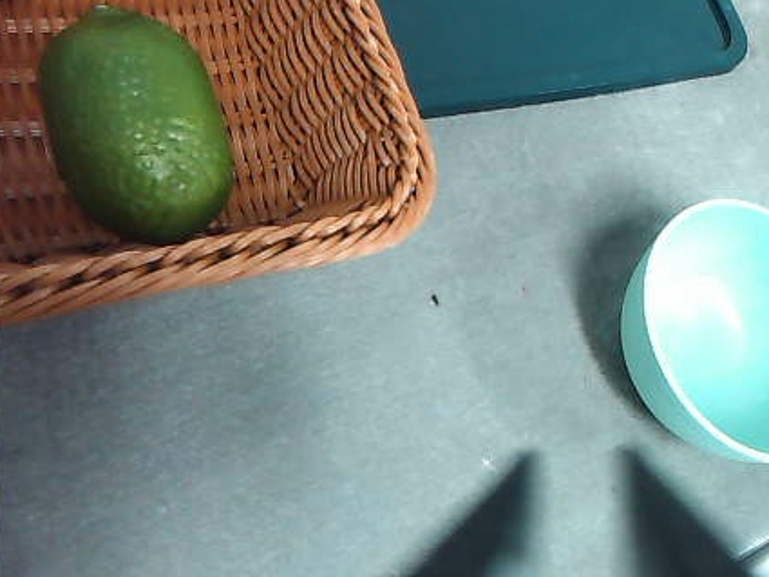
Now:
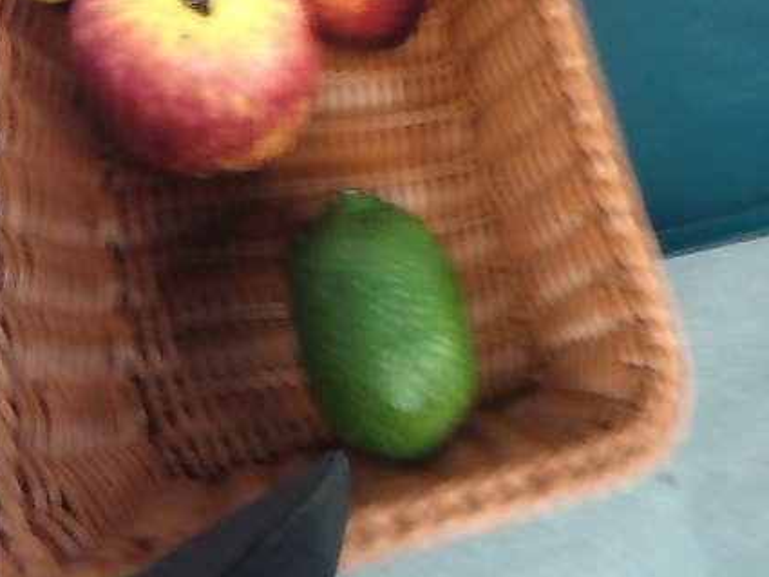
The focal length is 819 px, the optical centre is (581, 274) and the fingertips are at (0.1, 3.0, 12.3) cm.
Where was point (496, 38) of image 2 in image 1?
out of view
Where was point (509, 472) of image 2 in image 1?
[264, 236]
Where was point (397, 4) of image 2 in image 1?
out of view
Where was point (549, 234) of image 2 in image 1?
[308, 65]
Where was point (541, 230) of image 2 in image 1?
[302, 63]
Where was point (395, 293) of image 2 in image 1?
[145, 73]
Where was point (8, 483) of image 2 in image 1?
out of view
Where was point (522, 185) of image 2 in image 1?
[283, 25]
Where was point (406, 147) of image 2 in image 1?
out of view
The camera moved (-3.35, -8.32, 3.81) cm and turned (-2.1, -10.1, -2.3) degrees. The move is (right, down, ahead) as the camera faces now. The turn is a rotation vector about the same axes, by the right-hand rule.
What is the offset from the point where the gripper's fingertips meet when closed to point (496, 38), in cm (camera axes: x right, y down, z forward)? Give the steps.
Same point in image 1: out of view, so can't triangulate
Depth by eye ≈ 31.7 cm
Right of the camera = (x − centre x) × depth ÷ focal length = (496 − 581) × 31.7 ÷ 819 = -3.3 cm
Down from the camera = (y − centre y) × depth ÷ focal length = (38 − 274) × 31.7 ÷ 819 = -9.1 cm
From the fingertips = (right, down, depth) − fingertips = (-3.3, -9.1, 31.7) − (0.1, 3.0, 12.3) = (-3.4, -12.1, 19.4) cm
Would the fingertips close on that exact spot? no
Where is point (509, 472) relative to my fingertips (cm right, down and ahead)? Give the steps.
Same point in image 1: (264, 236)
Lens distortion: small
With the camera's turn undone = (264, 236) rotated by (2.1, 10.1, 2.3) degrees = (423, 199)
Parallax in y = 199 − 472 = -273 px
Pixels from centre = 199 − 274 = -75 px
Depth = (focal length × move down − pixels from centre × move ahead) ÷ parallax = (819 × (-8.32) − (-75) × 3.81) ÷ (-273) = (-6814.08 − (-285.75)) ÷ (-273) = -6528.33 ÷ (-273) = 23.9 cm
Right of the camera = (x − centre x) × depth ÷ focal length = (509 − 581) × 23.9 ÷ 819 = -2.1 cm
Down from the camera = (y − centre y) × depth ÷ focal length = (472 − 274) × 23.9 ÷ 819 = 5.8 cm
From the fingertips = (right, down, depth) − fingertips = (-2.1, 5.8, 23.9) − (0.1, 3.0, 12.3) = (-2.2, 2.8, 11.6) cm
Would the fingertips close on that exact spot? no
